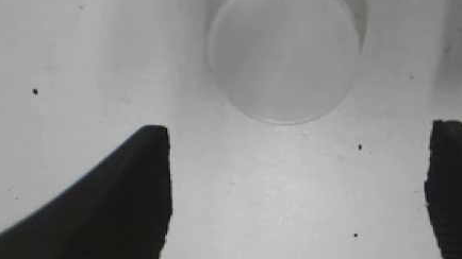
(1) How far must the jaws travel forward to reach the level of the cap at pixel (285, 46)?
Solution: 1.1 inches
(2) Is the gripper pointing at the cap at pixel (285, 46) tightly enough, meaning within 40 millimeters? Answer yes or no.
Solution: yes
